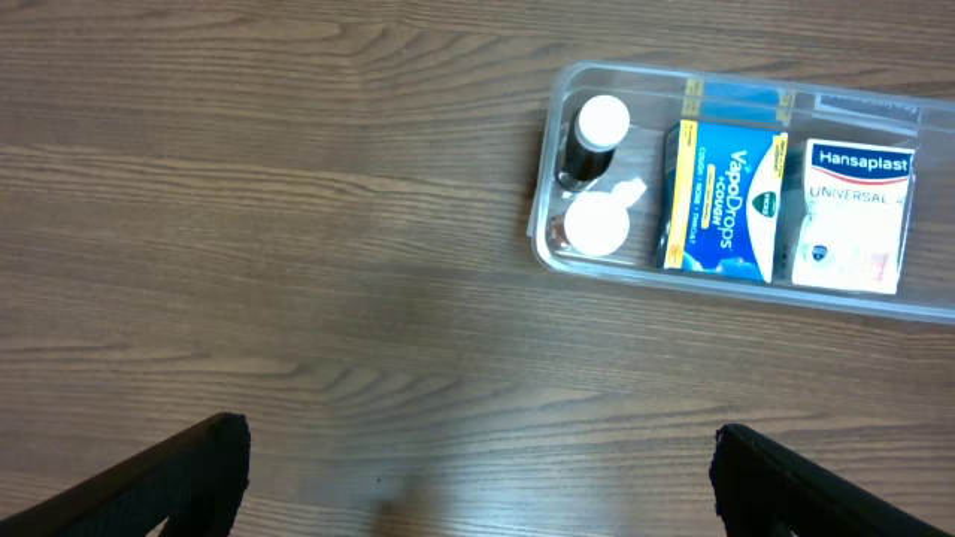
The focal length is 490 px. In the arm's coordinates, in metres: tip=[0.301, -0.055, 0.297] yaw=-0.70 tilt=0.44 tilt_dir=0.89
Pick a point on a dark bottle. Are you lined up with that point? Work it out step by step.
Dark bottle: at (599, 129)
Going straight down, the gripper lands at: (480, 303)
Gap right in the picture: about 0.068 m
Gap up in the picture: about 0.113 m
Picture right, in the arm's axes = (cos(yaw), sin(yaw)) = (cos(-0.70), sin(-0.70)) = (0.765, -0.644)
Picture up, in the arm's axes = (-sin(yaw), cos(yaw)) = (0.644, 0.765)
Move = gap right * picture right + gap up * picture up = 0.068 * (0.765, -0.644) + 0.113 * (0.644, 0.765) = (0.125, 0.043) m
Target = tip + move = (0.301, -0.055) + (0.125, 0.043) = (0.426, -0.012) m
Distance to move = sqrt(0.125^2 + 0.043^2) = 0.132 m
Lined up (within 0.02 m)? 0.132 >= 0.02, so no
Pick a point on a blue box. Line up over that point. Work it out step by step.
Blue box: at (724, 164)
Going straight down, the gripper lands at: (480, 303)
Gap right in the picture: about 0.180 m
Gap up in the picture: about 0.109 m
Picture right, in the arm's axes = (cos(yaw), sin(yaw)) = (cos(-0.70), sin(-0.70)) = (0.765, -0.644)
Picture up, in the arm's axes = (-sin(yaw), cos(yaw)) = (0.644, 0.765)
Move = gap right * picture right + gap up * picture up = 0.180 * (0.765, -0.644) + 0.109 * (0.644, 0.765) = (0.208, -0.033) m
Target = tip + move = (0.301, -0.055) + (0.208, -0.033) = (0.509, -0.088) m
Distance to move = sqrt(0.208^2 + (-0.033)^2) = 0.211 m
Lined up before the move (within 0.02 m)? 0.211 >= 0.02, so no
